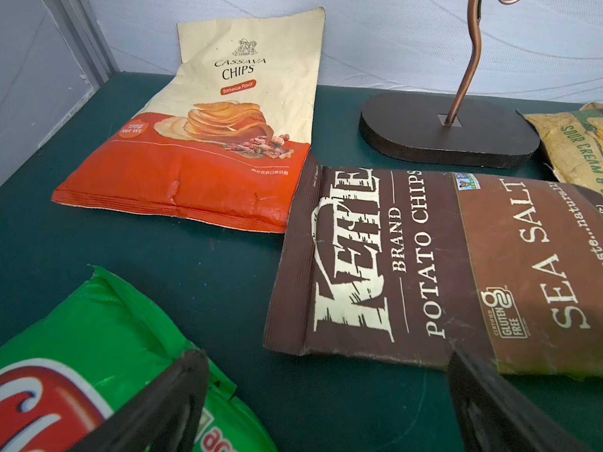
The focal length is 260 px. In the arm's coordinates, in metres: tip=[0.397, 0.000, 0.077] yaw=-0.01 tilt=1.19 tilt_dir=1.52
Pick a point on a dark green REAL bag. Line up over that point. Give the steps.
Dark green REAL bag: pixel (52, 384)
Where the gripper would land: (318, 399)
Offset right in the picture ≈ -0.125 m
Offset up in the picture ≈ 0.001 m
Picture right, in the arm's axes = (cos(yaw), sin(yaw)) = (cos(-0.01), sin(-0.01)) = (1.000, -0.010)
Picture up, in the arm's axes = (-sin(yaw), cos(yaw)) = (0.010, 1.000)
Move = offset right × picture right + offset up × picture up = -0.125 × (1.000, -0.010) + 0.001 × (0.010, 1.000) = (-0.125, 0.002) m
Goal = tip + move = (0.397, 0.000) + (-0.125, 0.002) = (0.272, 0.002) m
Distance to move = √((-0.125)² + 0.002²) = 0.125 m
Lined up already (within 0.02 m)? 0.125 ≥ 0.02, so no
